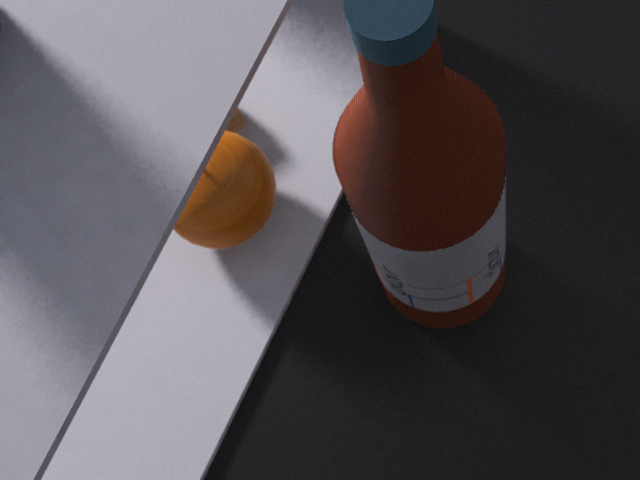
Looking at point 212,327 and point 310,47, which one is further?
point 310,47

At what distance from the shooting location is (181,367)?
60.4 centimetres

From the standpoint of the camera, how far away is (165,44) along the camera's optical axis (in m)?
0.446

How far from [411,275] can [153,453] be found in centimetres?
20.9

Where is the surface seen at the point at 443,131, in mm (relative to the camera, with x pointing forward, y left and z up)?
(382, -48, 43)

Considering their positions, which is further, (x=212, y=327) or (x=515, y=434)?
(x=212, y=327)

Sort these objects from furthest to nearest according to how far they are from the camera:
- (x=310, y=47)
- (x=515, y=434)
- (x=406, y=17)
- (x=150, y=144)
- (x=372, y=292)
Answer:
(x=310, y=47) > (x=372, y=292) > (x=515, y=434) > (x=150, y=144) > (x=406, y=17)

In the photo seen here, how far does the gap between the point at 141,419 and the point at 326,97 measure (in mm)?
239

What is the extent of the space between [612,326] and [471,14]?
0.753ft

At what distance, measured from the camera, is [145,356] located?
0.610m

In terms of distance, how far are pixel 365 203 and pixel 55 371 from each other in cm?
14.8

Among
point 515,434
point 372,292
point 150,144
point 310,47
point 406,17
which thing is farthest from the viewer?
point 310,47

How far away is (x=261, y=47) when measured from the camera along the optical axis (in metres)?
0.436

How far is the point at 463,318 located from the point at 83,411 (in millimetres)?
242

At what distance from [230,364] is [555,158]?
0.240 meters

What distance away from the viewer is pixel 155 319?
2.025 feet

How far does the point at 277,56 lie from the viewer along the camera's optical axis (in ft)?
2.176

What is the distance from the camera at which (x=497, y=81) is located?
635mm

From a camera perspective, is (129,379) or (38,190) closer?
(38,190)

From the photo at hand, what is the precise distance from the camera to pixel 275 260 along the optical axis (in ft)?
2.020

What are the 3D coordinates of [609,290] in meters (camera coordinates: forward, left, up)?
(0.578, -0.172, -0.030)

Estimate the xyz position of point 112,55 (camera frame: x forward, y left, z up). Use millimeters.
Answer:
(449, 96, 85)

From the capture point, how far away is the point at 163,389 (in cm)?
60.1
